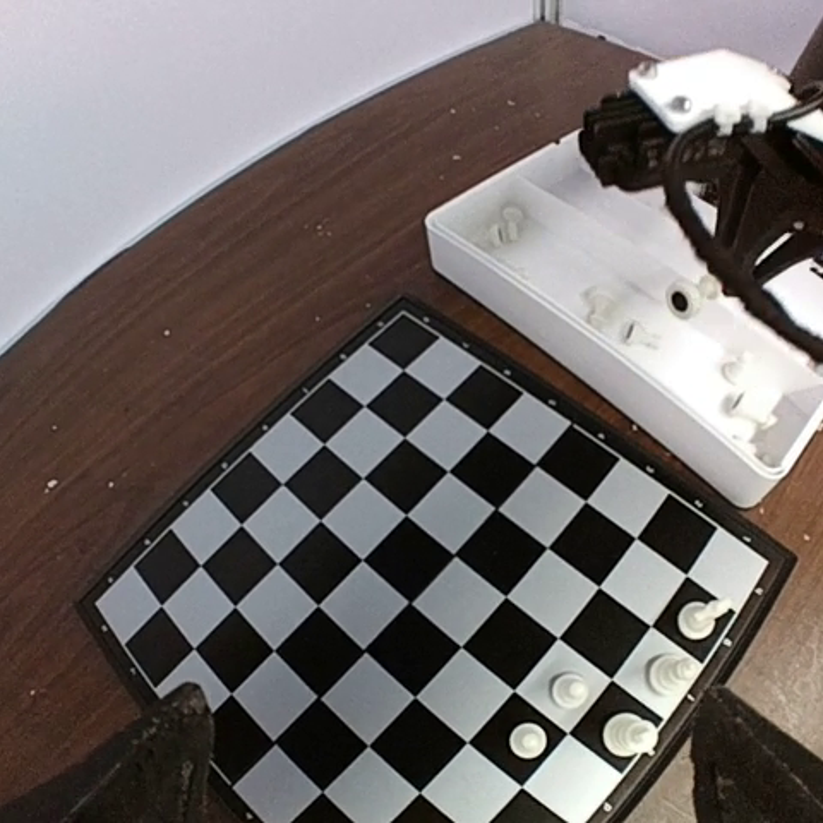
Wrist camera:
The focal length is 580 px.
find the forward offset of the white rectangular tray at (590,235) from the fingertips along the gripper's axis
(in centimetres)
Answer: 33.3 centimetres
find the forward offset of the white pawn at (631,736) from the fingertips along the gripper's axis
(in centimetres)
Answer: 8.2 centimetres
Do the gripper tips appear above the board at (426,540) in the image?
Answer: nope
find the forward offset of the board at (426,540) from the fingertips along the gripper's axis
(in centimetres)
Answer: 16.9 centimetres
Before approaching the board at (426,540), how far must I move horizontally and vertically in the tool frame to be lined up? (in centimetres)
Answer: 1.3 centimetres left, 7.9 centimetres down
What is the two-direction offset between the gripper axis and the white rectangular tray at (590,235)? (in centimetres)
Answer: 9.4 centimetres right, 5.3 centimetres up
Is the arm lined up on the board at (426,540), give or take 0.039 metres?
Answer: nope
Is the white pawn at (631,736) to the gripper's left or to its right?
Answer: right
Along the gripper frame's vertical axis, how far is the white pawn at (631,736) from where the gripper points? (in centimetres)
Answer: 12.6 centimetres down
